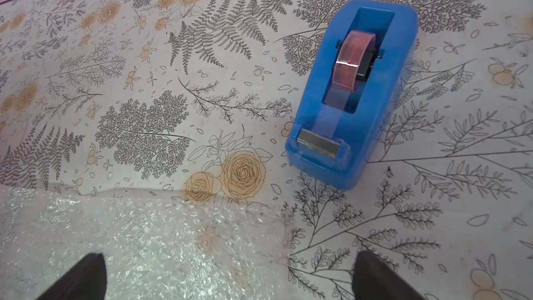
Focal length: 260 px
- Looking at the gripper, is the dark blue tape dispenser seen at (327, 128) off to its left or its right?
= right
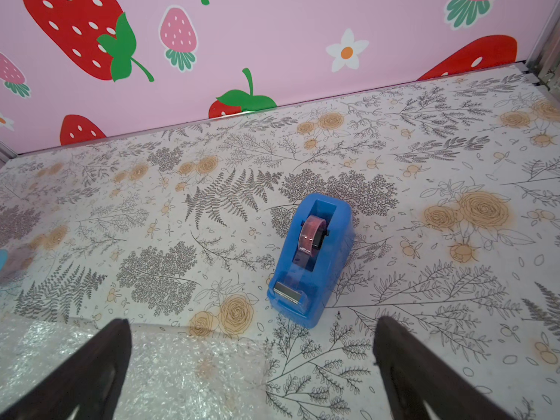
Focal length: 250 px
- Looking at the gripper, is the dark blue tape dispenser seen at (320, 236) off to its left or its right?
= right
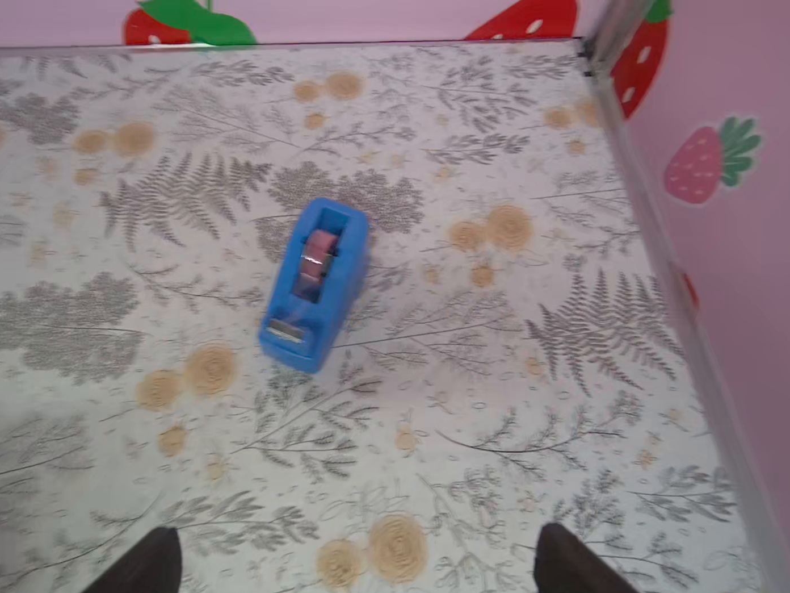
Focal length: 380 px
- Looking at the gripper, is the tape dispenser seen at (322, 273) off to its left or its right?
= left
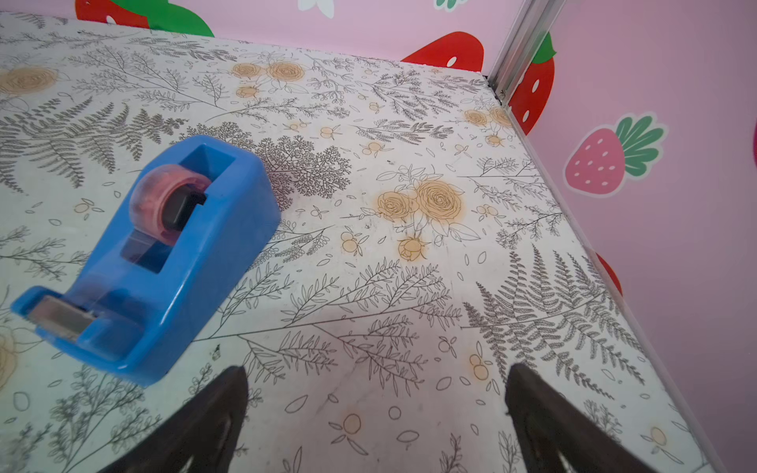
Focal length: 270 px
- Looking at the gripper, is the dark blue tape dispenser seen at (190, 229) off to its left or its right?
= left
